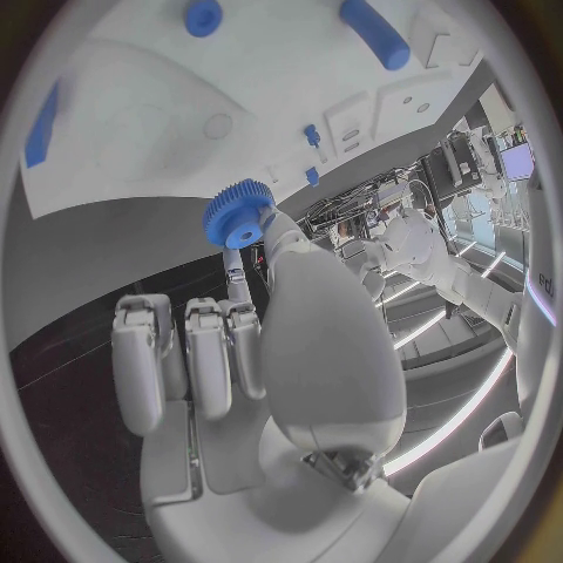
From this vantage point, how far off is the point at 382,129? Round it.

6 inches.

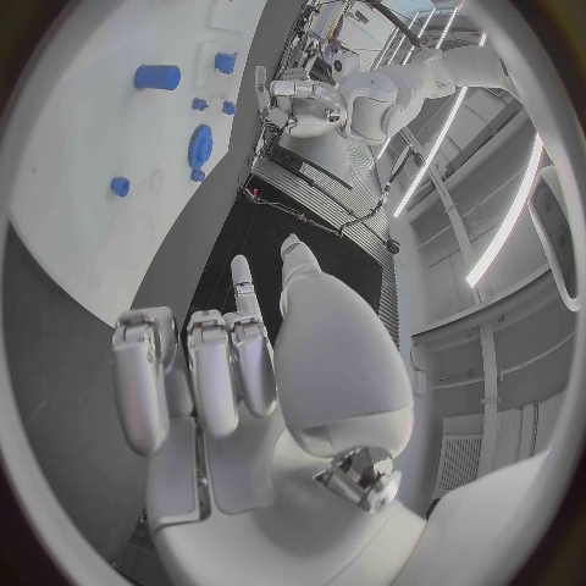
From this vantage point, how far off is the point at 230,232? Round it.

38 inches.

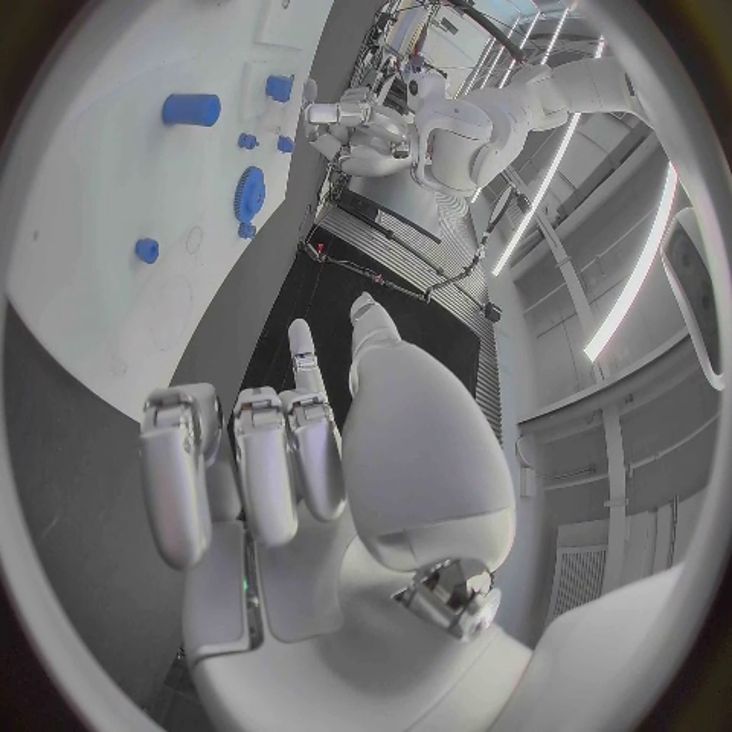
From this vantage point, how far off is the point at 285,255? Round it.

22 inches.

